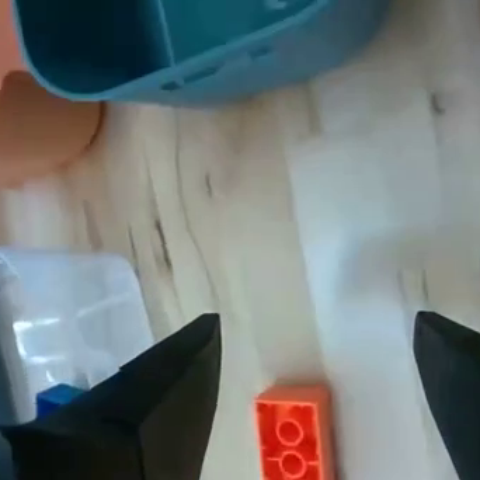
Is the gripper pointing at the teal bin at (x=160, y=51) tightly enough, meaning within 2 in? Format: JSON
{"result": false}
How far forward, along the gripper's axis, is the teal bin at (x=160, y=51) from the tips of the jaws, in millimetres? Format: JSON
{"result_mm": 163}
